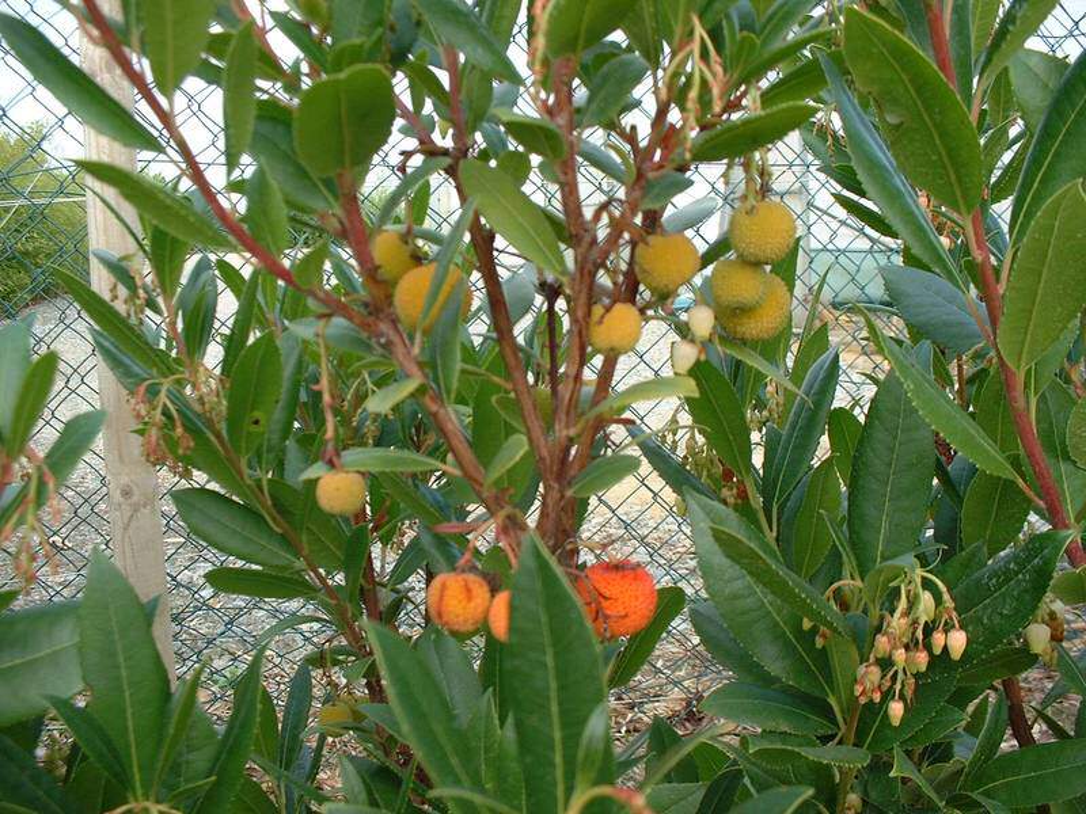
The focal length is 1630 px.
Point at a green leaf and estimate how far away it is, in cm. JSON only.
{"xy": [122, 669], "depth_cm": 46.4}
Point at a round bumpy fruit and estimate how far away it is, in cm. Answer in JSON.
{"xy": [618, 597], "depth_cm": 48.4}
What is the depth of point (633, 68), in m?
0.479
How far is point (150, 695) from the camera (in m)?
0.464
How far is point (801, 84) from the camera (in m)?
0.495
